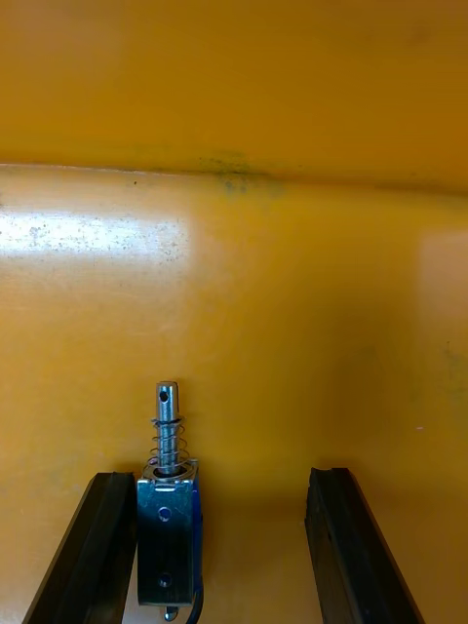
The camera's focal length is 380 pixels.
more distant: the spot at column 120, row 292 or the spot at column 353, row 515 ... The spot at column 120, row 292
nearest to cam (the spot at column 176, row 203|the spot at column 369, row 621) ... The spot at column 369, row 621
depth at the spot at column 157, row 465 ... 10.0 centimeters
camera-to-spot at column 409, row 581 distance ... 10.6 centimeters
